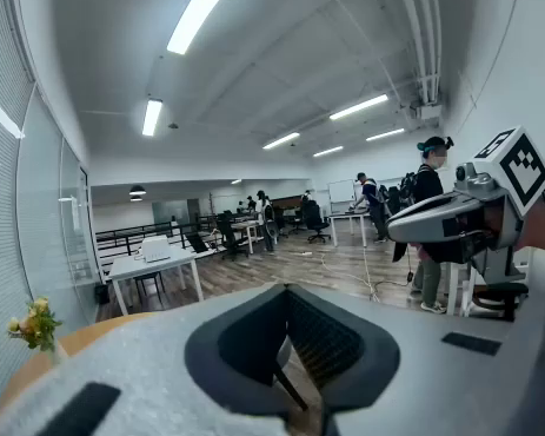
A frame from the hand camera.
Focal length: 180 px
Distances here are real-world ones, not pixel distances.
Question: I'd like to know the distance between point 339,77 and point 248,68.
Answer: Around 6.3 feet.

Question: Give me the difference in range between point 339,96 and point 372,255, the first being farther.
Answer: Roughly 1.8 feet.

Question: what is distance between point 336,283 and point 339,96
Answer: That's roughly 13.8 feet.

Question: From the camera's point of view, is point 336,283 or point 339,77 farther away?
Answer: Point 339,77 is further.

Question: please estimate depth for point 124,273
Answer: Approximately 5.1 feet.

